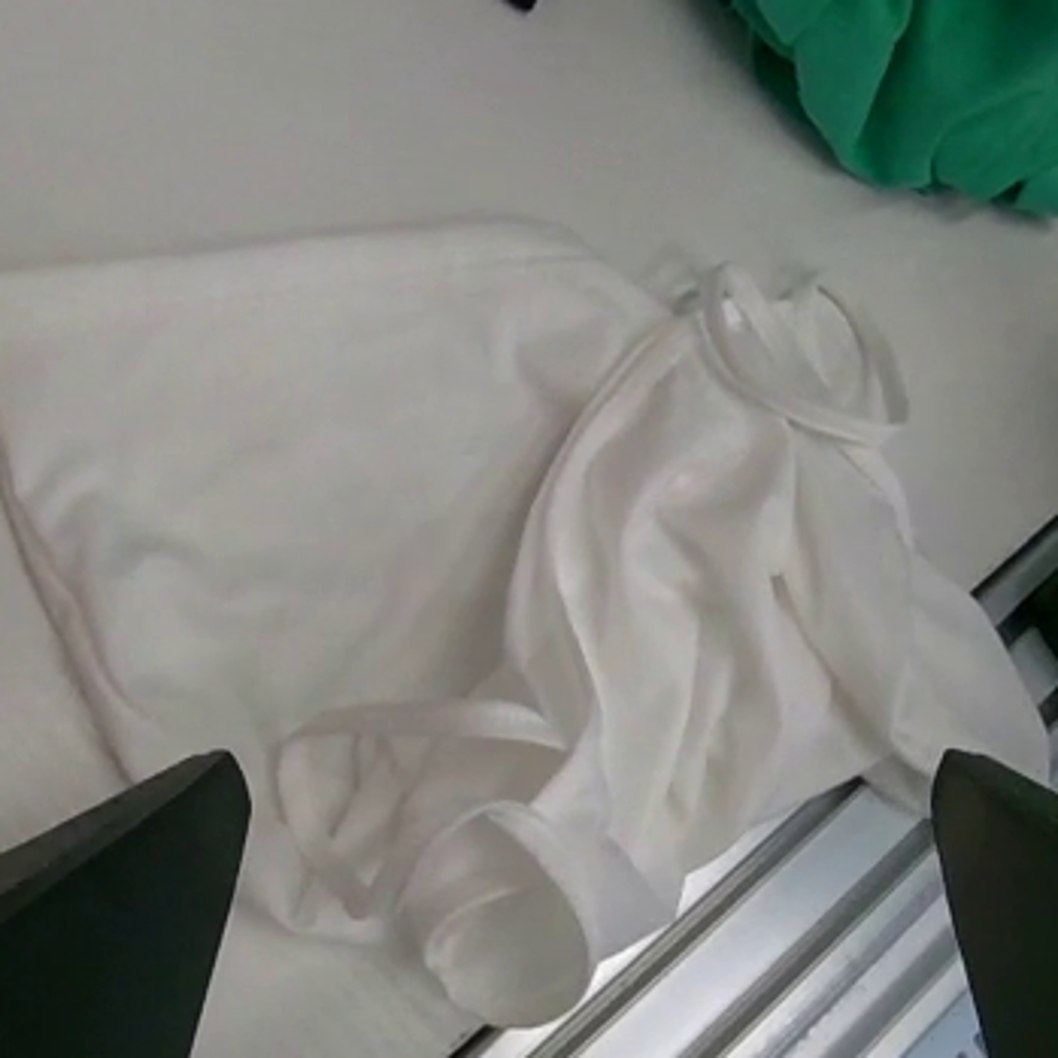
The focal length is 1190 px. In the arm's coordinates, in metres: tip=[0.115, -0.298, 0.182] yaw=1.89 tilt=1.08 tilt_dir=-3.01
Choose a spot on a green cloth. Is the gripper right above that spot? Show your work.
Green cloth: pixel (971, 46)
Going straight down, the gripper lands at: (373, 811)
Error right in the image ≈ 0.166 m
Error up in the image ≈ 0.228 m
Image right, in the arm's axes = (cos(yaw), sin(yaw)) = (cos(1.89), sin(1.89)) = (-0.314, 0.949)
Image up, in the arm's axes = (-sin(yaw), cos(yaw)) = (-0.949, -0.314)
Move = error right × image right + error up × image up = 0.166 × (-0.314, 0.949) + 0.228 × (-0.949, -0.314) = (-0.268, 0.086) m
Goal = tip + move = (0.115, -0.298) + (-0.268, 0.086) = (-0.153, -0.212) m
Length of the move = √((-0.268)² + 0.086²) = 0.281 m
Lined up (within 0.02 m)? 0.281 ≥ 0.02, so no
